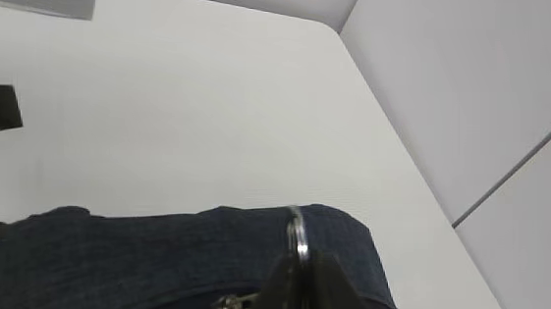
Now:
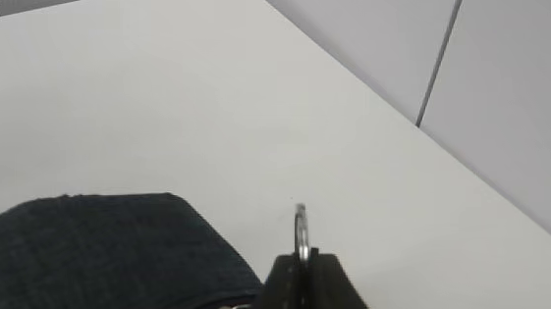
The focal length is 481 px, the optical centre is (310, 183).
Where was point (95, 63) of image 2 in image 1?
[211, 65]
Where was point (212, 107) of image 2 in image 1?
[298, 144]
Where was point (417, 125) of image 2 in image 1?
[454, 226]
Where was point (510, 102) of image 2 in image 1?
[545, 243]
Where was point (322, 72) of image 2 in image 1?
[389, 147]
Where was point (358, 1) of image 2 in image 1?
[445, 108]
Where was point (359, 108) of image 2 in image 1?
[412, 191]
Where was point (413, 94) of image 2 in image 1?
[461, 199]
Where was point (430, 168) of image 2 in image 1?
[457, 265]
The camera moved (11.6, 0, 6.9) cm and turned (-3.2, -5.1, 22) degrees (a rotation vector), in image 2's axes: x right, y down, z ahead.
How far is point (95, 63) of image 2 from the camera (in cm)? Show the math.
Same point in image 1: (211, 65)
Lens distortion: small
Corrected for the turn = (211, 65) rotated by (3.2, 5.1, -22) degrees = (211, 77)
Disparity in x = 211 - 95 = 116 px
Pixels from centre = 211 - 310 = -99 px
Depth = (focal length * move right - pixels from centre * move ahead) / disparity = (481 * 11.6 - (-99) * 6.9) / 116 = (5579.6 - (-683.1)) / 116 = 6262.7 / 116 = 54.0 cm
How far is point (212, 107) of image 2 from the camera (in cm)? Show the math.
Same point in image 1: (298, 144)
Lens distortion: small
Corrected for the turn = (298, 144) rotated by (3.2, 5.1, -22) degrees = (321, 117)
Disparity in x = 321 - 212 = 109 px
Pixels from centre = 321 - 310 = 11 px
Depth = (focal length * move right - pixels from centre * move ahead) / disparity = (481 * 11.6 - 11 * 6.9) / 109 = (5579.6 - 75.9) / 109 = 5503.7 / 109 = 50.5 cm
